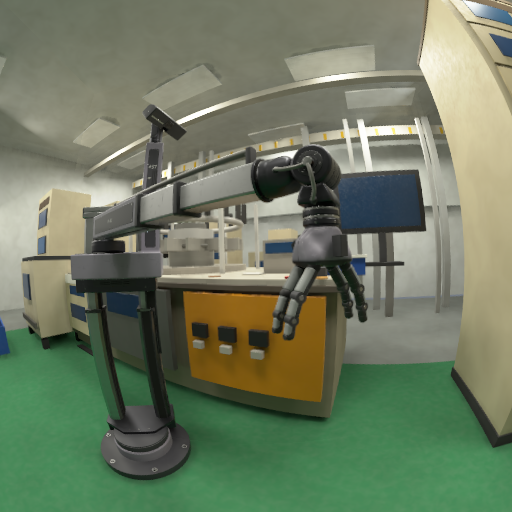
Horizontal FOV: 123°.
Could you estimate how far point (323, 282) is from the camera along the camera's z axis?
1061 mm

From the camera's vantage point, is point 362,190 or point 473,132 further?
point 362,190

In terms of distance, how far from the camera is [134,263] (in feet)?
2.51

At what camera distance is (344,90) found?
3.04m

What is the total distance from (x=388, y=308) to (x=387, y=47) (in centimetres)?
368.4

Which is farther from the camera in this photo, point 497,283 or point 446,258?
point 446,258

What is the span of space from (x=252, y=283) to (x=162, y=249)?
1.00 m

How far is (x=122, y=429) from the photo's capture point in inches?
31.71

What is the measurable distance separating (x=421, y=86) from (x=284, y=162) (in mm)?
4232

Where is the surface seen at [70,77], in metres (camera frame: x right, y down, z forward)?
(-2.641, -2.541, 1.975)

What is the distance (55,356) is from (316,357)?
2501mm

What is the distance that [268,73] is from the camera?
2.75 meters

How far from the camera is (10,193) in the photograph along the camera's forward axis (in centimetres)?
312.1

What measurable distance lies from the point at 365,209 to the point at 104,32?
3.71 metres

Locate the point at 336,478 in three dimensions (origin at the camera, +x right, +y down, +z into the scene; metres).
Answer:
(0.342, 0.947, 0.661)

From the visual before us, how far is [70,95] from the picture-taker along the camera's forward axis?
234.4cm

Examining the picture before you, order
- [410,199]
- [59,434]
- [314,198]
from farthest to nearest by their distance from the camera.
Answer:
[410,199]
[59,434]
[314,198]

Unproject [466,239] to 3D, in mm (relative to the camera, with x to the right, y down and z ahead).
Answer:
(1435, -112, 1183)

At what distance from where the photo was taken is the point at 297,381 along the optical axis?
42.01 inches

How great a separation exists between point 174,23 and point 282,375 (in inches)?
134.50

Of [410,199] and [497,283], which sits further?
[410,199]

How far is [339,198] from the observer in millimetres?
2518

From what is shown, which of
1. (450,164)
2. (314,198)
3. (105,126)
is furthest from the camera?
(450,164)
